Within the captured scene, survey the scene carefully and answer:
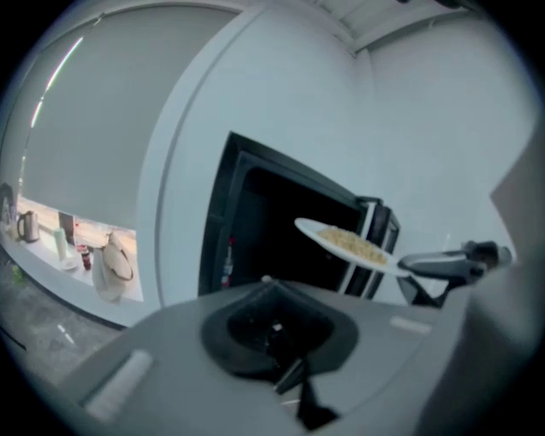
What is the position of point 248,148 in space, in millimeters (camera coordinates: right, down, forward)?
(-31, -91, 155)

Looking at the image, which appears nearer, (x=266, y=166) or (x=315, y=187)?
(x=266, y=166)

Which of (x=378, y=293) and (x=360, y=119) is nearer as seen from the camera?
(x=378, y=293)

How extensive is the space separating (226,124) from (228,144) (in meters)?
0.439

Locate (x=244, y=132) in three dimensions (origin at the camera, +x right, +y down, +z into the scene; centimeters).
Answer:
(-11.7, -35.9, 47.7)

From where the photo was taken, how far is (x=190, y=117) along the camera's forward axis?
1.269 ft

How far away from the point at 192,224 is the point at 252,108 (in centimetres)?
55.1

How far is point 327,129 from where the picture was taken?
0.611 meters

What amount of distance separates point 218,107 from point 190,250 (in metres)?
0.613

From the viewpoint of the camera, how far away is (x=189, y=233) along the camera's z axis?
477 millimetres

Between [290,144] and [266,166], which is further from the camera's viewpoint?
[290,144]

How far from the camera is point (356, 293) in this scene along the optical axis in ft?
0.919

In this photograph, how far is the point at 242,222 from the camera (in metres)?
0.476

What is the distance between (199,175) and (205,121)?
22.1 centimetres

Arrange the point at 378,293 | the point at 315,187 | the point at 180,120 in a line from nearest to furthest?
the point at 315,187 < the point at 180,120 < the point at 378,293

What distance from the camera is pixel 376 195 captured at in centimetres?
57.7

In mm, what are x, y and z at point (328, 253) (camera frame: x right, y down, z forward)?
(170, 107, 366)

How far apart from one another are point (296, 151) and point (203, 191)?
45.0 centimetres

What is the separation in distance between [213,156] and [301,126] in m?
0.439

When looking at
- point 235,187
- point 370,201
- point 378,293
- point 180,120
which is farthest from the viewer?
point 378,293

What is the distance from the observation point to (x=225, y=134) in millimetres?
454

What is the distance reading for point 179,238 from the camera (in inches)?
18.28

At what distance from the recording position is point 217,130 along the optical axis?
43.8cm
